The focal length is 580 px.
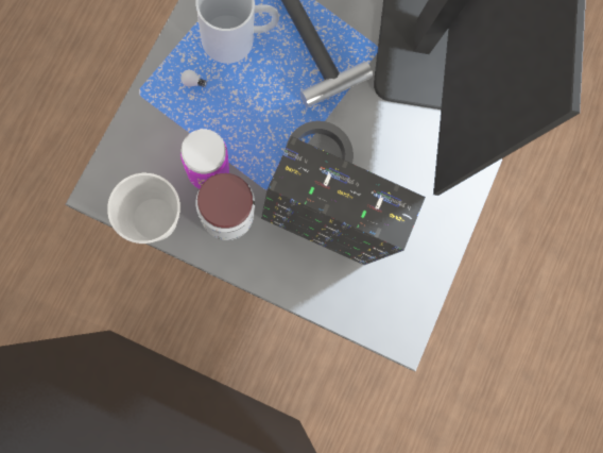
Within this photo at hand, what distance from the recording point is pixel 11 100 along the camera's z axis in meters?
1.633

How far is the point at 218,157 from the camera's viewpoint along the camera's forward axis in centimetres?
72.9

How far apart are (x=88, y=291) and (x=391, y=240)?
1.177m

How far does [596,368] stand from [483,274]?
41.7 cm

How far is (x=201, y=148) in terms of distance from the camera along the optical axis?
0.729 m

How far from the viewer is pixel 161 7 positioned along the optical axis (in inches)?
67.68

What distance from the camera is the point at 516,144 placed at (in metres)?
0.542

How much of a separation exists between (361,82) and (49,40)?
1.195 meters

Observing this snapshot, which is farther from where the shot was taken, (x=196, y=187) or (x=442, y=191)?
(x=196, y=187)

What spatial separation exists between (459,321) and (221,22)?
1145mm

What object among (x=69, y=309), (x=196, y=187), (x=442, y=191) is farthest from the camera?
(x=69, y=309)

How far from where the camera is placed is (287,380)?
1601 millimetres

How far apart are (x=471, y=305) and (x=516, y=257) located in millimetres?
199

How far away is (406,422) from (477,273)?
0.470m

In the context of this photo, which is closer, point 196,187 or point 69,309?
point 196,187

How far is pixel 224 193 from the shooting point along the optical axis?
2.372 feet

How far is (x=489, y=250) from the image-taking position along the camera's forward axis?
1.714 metres

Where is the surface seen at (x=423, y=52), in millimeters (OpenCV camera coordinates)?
(187, -267, 889)

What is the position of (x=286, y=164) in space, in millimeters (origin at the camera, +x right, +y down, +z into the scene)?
(-17, -69, 638)

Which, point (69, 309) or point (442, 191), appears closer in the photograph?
point (442, 191)

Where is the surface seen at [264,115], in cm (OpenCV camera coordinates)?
(-5.5, -16.6, 86.2)

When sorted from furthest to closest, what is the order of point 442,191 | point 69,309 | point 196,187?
point 69,309
point 196,187
point 442,191

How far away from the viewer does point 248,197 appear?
0.725m
